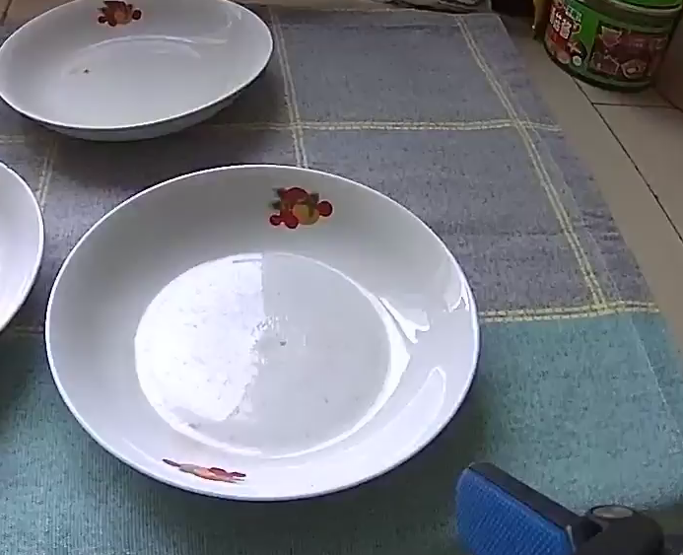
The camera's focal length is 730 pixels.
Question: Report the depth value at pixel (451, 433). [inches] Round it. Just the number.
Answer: 12

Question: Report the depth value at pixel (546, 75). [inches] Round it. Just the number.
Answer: 21

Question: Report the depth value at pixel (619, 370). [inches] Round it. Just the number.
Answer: 13

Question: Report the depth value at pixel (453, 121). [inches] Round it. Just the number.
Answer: 18

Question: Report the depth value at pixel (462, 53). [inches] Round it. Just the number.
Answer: 21

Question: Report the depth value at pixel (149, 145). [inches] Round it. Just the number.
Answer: 17

